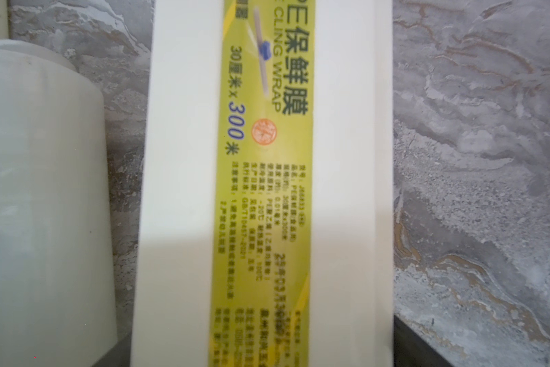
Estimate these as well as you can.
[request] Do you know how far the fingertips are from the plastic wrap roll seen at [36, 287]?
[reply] ~12.5 cm
